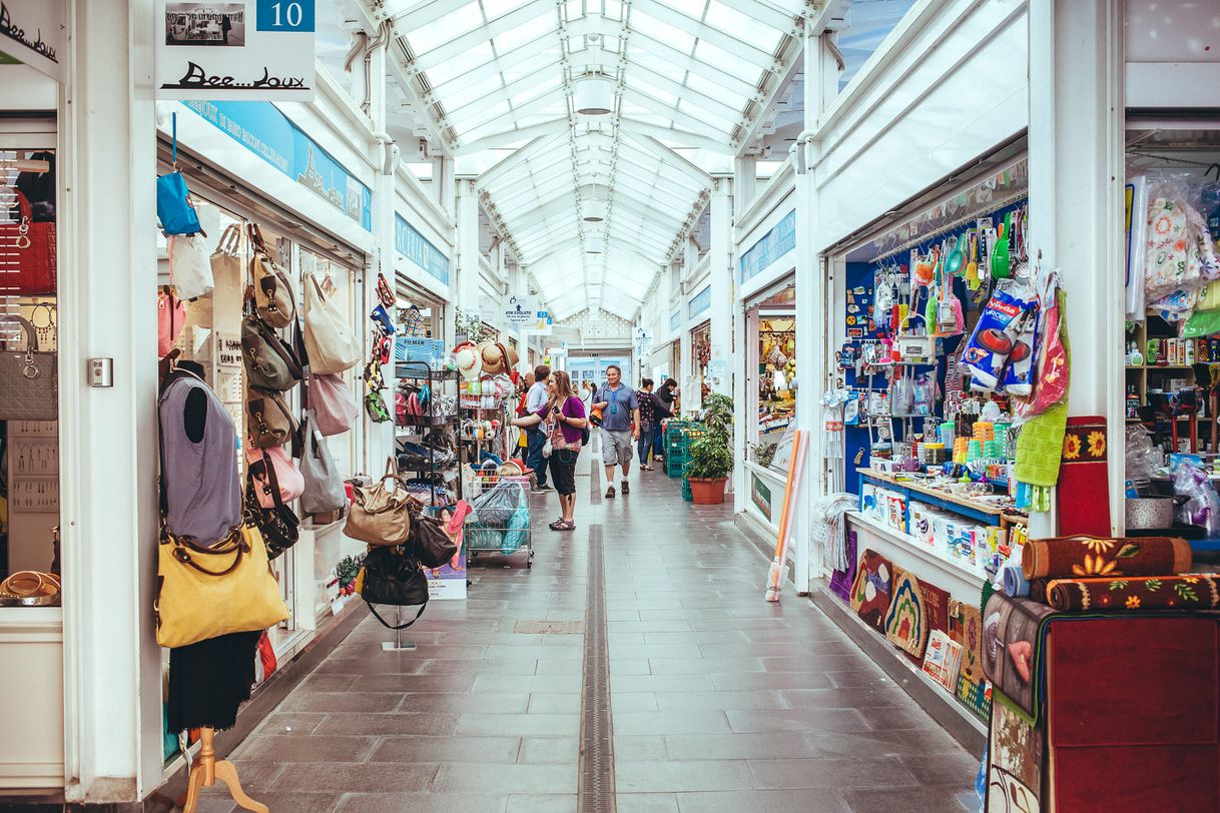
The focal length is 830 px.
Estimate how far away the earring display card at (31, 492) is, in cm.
318.2
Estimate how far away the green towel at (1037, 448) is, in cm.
279.5
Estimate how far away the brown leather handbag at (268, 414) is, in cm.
342.6
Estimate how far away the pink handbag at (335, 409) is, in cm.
408.6
